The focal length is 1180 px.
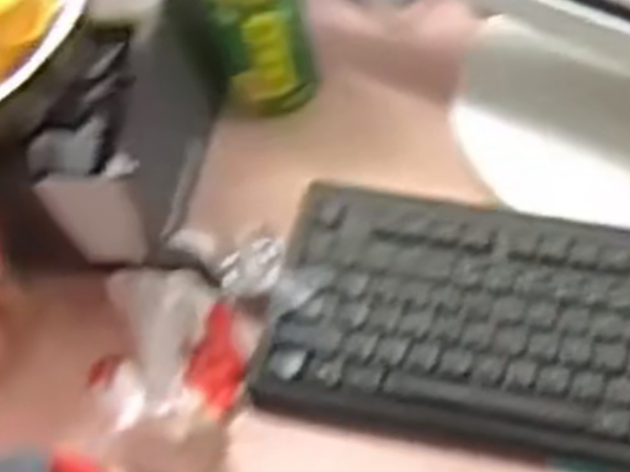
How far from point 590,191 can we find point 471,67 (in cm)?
12.2

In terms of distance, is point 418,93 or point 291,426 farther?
point 418,93

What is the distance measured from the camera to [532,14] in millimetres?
675

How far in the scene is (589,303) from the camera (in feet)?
2.202

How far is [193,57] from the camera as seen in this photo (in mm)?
781

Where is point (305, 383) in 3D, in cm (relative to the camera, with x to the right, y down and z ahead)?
(-0.5, 8.4, 67.9)

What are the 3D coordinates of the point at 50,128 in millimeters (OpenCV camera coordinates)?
(-149, -61, 698)

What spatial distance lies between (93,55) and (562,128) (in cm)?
29.1

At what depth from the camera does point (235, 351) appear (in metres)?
0.711

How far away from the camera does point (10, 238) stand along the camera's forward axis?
73.6 cm

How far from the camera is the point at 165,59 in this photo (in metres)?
0.769

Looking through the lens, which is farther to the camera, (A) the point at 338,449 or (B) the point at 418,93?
(B) the point at 418,93

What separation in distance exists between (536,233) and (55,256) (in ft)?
0.984

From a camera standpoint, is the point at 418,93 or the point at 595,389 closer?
the point at 595,389

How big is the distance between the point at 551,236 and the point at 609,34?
4.89 inches

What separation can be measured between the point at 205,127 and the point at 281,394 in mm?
199

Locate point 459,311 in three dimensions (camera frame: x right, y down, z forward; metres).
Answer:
(0.085, 0.044, 0.685)

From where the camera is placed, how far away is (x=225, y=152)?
0.783 metres

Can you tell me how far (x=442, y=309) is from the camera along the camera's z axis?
68.8 centimetres

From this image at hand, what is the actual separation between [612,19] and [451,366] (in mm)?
218

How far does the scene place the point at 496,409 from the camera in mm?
658
